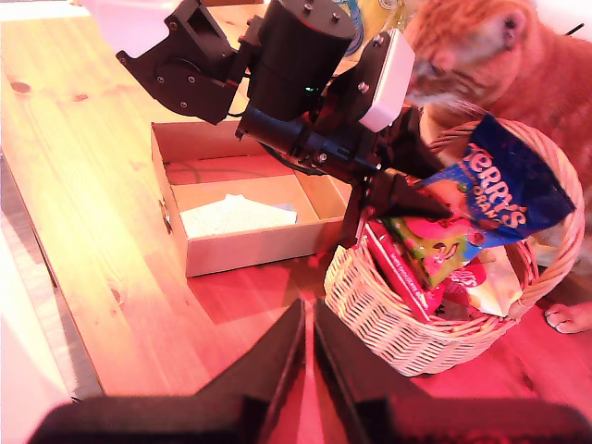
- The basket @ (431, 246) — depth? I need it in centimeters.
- approx. 35.6 centimeters
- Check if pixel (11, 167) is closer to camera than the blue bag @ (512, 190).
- no
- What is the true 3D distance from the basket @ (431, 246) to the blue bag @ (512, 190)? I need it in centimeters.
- approx. 7.7 centimeters
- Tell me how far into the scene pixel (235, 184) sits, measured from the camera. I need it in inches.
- approx. 22.9 inches
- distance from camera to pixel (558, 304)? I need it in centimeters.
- approx. 57.2 centimeters
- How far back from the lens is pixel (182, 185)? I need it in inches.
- approx. 21.9 inches
